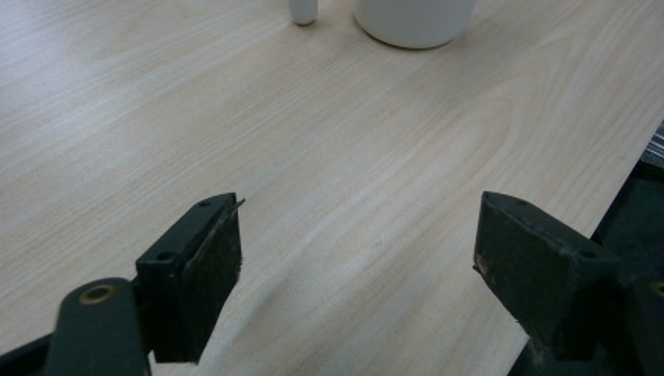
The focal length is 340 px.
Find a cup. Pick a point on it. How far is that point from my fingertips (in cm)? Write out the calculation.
Where the fingertips would meet: pixel (361, 210), depth ~ 11.4 cm
Cup: pixel (414, 24), depth ~ 18.4 cm
Forward = object depth - fingertip depth = 18.4 - 11.4 = 7.0 cm
Right of the fingertips ~ 3.5 cm
Down from the fingertips ~ -9.6 cm
Total distance = sqrt(forward**2 + right**2 + down**2) = sqrt(7.0**2 + 3.5**2 + (-9.6)**2) = 12.4 cm
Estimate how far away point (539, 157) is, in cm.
15.9
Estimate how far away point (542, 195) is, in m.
0.148
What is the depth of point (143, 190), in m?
0.145
